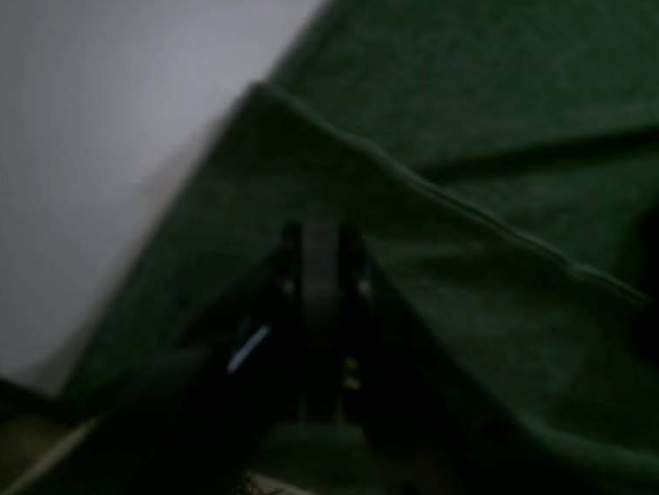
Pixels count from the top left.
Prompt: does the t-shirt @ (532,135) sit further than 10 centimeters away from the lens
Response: Yes.

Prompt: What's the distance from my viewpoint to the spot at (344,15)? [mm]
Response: Approximately 158 millimeters.

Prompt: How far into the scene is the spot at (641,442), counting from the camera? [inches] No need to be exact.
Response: Approximately 6 inches.

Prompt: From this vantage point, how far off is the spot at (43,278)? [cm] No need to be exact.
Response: Approximately 13 centimeters.

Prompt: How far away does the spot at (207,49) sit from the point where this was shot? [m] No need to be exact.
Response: Approximately 0.15 meters.

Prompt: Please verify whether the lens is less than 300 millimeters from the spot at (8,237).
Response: Yes.

